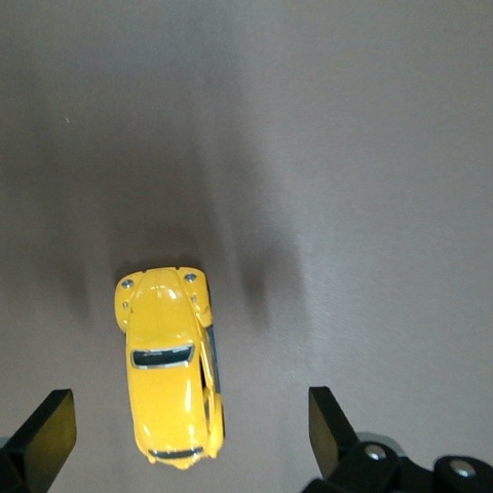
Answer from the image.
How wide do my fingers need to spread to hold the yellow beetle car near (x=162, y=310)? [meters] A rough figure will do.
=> 0.04 m
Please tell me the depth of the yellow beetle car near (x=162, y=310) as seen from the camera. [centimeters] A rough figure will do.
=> 18 cm
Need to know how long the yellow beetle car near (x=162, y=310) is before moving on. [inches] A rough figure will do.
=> 4 in
